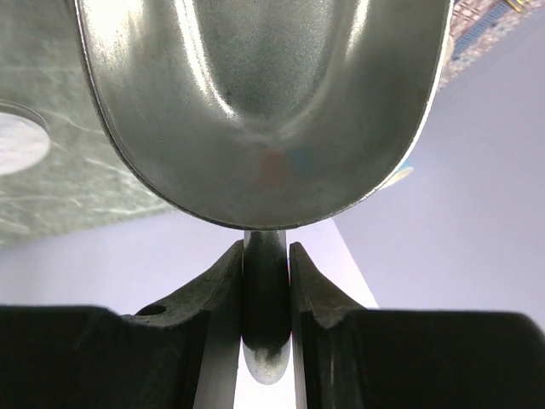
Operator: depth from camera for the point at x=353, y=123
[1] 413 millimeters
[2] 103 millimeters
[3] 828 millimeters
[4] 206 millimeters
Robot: 2
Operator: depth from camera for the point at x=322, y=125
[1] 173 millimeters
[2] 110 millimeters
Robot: 2
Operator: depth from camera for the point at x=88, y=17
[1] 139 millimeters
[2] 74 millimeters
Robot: 2
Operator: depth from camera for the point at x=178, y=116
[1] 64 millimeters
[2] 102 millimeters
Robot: 2
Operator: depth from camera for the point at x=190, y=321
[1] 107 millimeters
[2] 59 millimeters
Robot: 2
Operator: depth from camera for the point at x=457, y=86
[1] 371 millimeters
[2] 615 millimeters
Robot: 2
